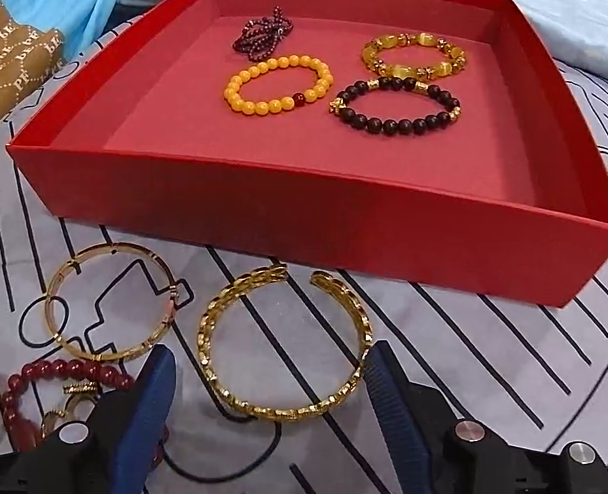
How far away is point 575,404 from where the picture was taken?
118mm

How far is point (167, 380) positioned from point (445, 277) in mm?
101

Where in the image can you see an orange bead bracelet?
[279, 83]

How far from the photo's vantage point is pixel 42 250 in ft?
0.545

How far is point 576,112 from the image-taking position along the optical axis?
140 mm

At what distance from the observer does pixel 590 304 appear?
142 mm

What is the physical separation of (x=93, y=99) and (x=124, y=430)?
181mm

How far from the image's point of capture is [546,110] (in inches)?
6.85

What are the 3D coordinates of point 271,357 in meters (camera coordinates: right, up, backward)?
(-0.011, -0.038, -0.136)

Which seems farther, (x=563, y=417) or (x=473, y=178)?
(x=473, y=178)

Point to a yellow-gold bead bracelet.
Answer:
(416, 60)

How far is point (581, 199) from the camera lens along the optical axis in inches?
5.23

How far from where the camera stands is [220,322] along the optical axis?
0.474ft

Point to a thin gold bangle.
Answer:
(112, 304)

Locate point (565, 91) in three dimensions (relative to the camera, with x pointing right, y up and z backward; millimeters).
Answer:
(125, 73, -152)

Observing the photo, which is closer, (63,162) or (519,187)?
(63,162)

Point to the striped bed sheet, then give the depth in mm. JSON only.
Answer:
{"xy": [596, 402], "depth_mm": 117}

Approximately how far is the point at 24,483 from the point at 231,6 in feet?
1.143

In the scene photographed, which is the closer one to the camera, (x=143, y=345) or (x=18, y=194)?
(x=143, y=345)

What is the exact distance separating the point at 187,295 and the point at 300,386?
0.185ft

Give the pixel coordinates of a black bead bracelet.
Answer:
(398,108)

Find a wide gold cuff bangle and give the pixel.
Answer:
(285, 343)

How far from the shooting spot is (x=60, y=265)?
0.530ft
